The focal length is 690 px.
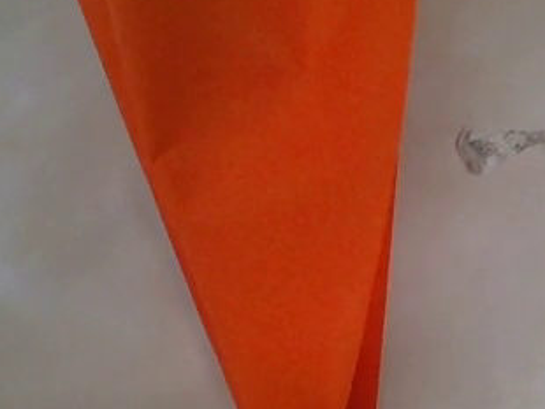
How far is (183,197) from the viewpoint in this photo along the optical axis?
91 mm

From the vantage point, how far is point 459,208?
0.300ft

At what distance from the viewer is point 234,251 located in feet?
0.294

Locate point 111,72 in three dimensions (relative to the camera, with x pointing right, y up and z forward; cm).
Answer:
(-2.2, 1.8, 9.9)

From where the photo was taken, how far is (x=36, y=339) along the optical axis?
99 millimetres

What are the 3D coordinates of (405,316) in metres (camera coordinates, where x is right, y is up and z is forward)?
(0.018, -0.015, 0.092)

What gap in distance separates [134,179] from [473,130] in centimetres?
4.7

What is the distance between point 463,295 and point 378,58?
0.108 ft

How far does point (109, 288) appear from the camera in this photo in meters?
0.098

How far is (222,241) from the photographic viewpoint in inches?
3.54

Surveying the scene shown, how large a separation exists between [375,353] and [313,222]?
2.0cm

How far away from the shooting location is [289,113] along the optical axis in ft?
0.298

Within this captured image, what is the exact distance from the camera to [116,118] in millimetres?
99

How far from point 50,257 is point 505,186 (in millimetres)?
64

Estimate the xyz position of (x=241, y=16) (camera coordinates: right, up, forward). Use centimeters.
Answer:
(-0.4, 2.4, 9.3)

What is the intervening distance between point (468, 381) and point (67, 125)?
6.6 centimetres

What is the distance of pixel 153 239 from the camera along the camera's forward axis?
9.7 centimetres

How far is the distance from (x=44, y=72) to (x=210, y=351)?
4.6 centimetres
